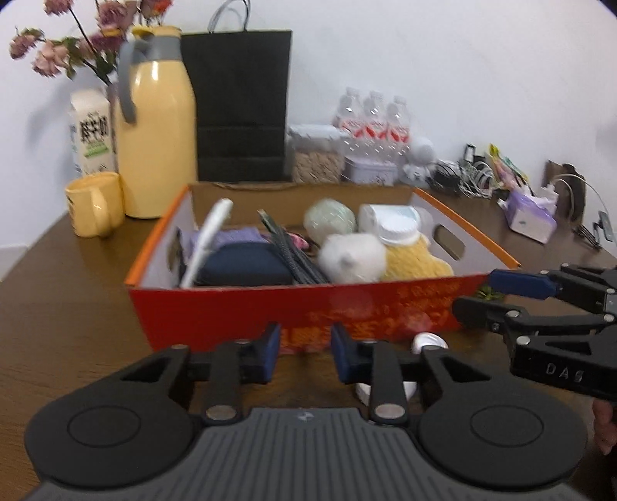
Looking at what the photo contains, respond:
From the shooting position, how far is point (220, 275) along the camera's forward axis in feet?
0.620

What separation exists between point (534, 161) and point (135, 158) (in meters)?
1.234

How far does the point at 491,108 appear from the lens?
0.673 metres

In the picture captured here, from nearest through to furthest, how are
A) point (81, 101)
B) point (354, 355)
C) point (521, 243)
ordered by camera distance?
point (354, 355) < point (81, 101) < point (521, 243)

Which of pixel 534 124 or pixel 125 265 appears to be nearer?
pixel 125 265

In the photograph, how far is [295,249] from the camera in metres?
0.222

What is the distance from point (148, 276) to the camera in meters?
0.183

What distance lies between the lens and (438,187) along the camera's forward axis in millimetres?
701

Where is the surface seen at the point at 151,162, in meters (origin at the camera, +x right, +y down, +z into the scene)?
(-0.230, -0.141, 0.367)

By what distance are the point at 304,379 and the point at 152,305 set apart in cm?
11.6

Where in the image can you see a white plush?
[353,256]

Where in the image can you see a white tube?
(207, 235)

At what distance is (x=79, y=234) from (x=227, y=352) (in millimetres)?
415

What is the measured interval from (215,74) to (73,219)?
1.177 ft

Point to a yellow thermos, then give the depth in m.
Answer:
(154,130), 0.347 m

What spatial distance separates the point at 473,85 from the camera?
2.064 ft

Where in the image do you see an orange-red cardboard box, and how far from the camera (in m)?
(238, 308), 0.172 m

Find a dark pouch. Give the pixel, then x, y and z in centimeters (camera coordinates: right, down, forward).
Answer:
(242, 267), at (-4.5, 0.7, 19.9)

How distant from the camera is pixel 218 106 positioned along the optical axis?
47.4 centimetres

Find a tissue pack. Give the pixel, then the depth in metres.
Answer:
(530, 216), 0.464 metres

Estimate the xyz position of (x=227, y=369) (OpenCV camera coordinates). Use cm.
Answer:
(-2.4, 3.4, 8.0)

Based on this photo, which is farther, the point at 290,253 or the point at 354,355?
the point at 290,253

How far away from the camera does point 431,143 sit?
65.0 centimetres
